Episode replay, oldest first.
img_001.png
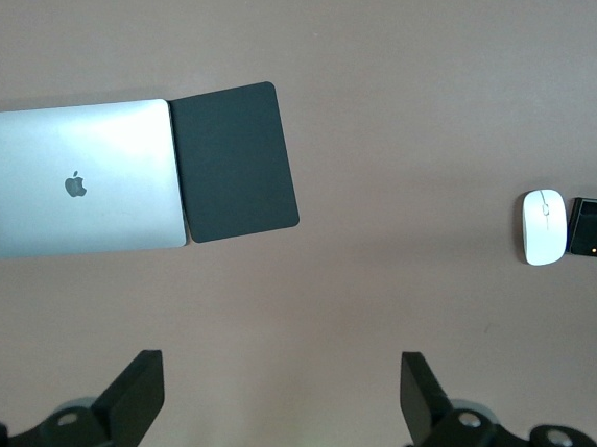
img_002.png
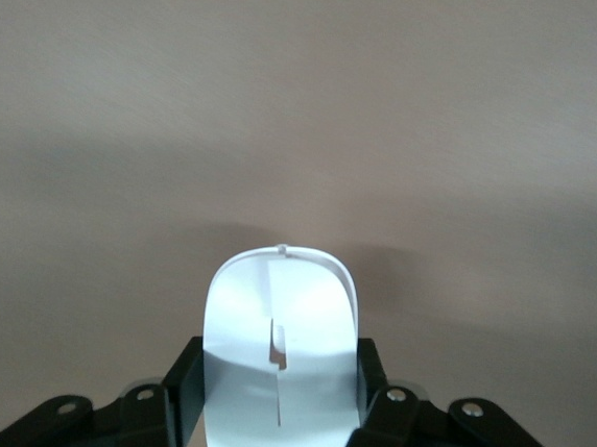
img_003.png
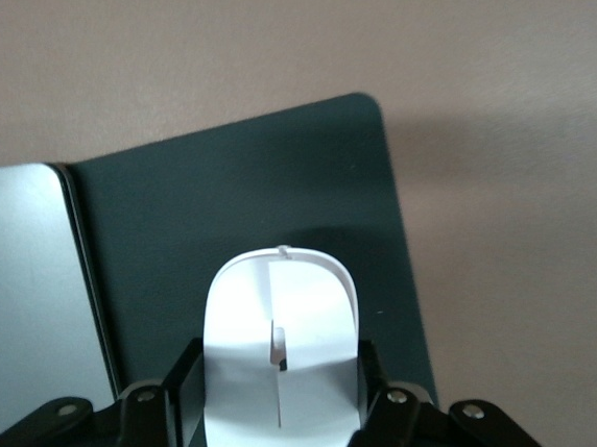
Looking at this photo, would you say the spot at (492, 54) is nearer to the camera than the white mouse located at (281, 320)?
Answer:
nope
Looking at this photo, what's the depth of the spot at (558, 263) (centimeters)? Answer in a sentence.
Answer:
In camera coordinates, the spot at (558, 263) has a depth of 19.8 centimetres.
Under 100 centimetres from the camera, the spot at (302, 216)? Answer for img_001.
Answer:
yep
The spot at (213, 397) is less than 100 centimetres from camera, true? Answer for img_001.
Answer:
yep
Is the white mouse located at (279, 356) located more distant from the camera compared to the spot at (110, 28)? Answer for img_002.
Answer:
nope
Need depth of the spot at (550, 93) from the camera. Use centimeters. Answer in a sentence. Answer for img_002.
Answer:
From the lens, the spot at (550, 93) is about 18.0 centimetres away.
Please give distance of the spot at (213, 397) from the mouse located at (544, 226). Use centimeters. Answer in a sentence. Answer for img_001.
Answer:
distance from the spot at (213, 397) to the mouse located at (544, 226) is roughly 56.9 centimetres
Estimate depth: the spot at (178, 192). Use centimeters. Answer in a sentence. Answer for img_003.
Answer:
The photo places the spot at (178, 192) at a depth of 19.5 centimetres.
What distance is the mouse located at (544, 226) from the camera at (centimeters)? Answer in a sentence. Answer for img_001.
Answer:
Relative to the camera, the mouse located at (544, 226) sits at a depth of 56.4 centimetres.
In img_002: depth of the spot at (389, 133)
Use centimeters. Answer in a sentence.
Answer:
The depth of the spot at (389, 133) is 19.2 centimetres.
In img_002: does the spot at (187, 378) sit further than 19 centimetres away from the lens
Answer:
nope
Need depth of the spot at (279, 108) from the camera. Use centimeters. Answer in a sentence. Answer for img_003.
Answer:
The spot at (279, 108) has a depth from the camera of 18.8 centimetres.
